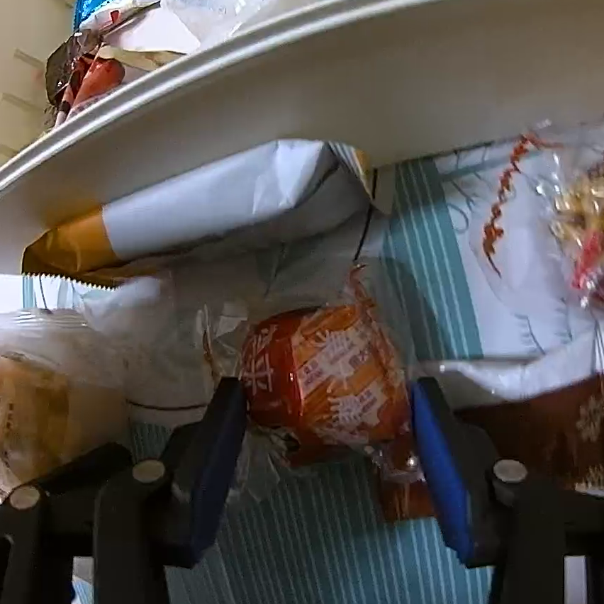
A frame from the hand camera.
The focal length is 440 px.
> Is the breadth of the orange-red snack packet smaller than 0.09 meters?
yep
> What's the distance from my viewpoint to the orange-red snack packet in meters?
0.10 meters
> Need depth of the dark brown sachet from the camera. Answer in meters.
0.11 meters
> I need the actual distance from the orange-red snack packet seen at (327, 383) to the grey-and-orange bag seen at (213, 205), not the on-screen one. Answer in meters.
0.06 meters
